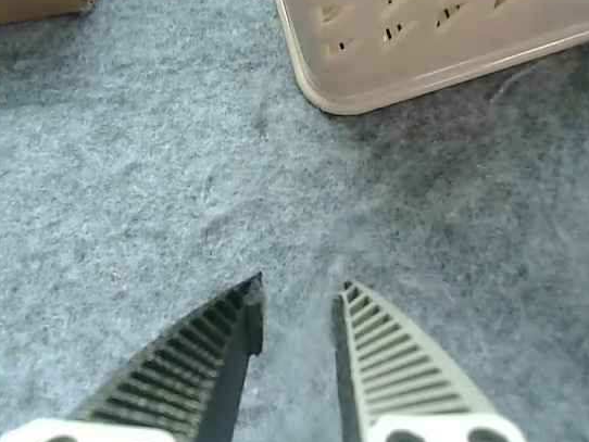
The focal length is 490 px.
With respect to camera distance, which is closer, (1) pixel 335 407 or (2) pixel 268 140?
(1) pixel 335 407

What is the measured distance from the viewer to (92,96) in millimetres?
191

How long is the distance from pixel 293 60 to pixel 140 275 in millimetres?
92

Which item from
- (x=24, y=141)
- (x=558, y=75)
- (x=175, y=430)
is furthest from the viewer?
(x=24, y=141)

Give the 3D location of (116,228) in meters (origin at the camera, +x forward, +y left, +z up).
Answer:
(0.174, 0.063, -0.003)

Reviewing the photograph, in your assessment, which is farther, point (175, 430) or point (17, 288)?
point (17, 288)

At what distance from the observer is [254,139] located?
17.3 cm

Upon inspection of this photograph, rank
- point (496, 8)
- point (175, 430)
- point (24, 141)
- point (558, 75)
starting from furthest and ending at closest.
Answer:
point (24, 141), point (558, 75), point (496, 8), point (175, 430)

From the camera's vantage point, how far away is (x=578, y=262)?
14.3 cm

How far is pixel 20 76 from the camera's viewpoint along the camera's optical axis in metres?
0.201

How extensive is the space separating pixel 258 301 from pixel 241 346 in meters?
0.012

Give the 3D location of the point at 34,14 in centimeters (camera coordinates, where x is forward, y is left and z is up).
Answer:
(20.3, 10.9, 8.7)

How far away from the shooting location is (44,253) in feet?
0.582

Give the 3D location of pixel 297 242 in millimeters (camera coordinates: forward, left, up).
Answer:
(160, -1, -7)

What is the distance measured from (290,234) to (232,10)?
0.093 m

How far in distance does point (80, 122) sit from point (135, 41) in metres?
0.039

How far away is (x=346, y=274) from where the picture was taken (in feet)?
0.506

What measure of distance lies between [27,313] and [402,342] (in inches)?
5.35

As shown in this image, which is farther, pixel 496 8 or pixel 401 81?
pixel 401 81

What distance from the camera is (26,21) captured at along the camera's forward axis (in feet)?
0.680

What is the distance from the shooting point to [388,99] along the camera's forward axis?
16.3 centimetres

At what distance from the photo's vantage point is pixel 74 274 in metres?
0.173

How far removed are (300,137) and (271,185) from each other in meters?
0.020
